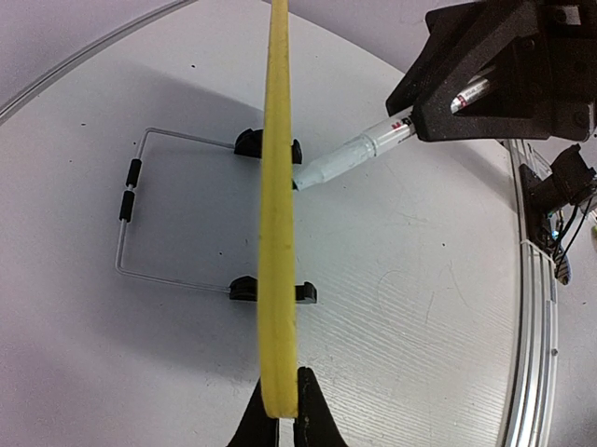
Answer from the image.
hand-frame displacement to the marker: right: 31mm / up: 68mm / forward: 42mm
